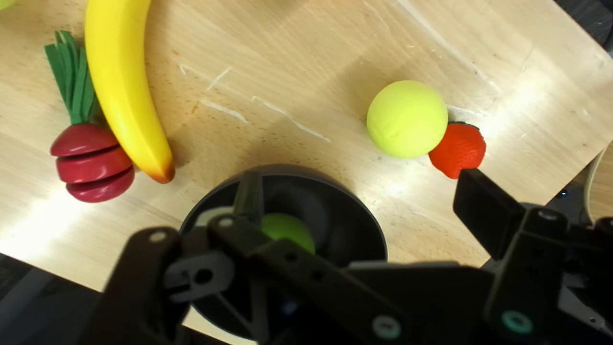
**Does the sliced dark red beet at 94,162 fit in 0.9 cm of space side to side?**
no

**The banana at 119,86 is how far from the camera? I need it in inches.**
Roughly 9.9 in from the viewpoint.

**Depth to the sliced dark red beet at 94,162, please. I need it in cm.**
The sliced dark red beet at 94,162 sits about 26.6 cm away.

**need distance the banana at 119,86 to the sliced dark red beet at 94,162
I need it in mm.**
Somewhere around 62 mm.

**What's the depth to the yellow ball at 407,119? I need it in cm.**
Looks like 25.5 cm.

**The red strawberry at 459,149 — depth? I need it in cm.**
Its depth is about 28.3 cm.

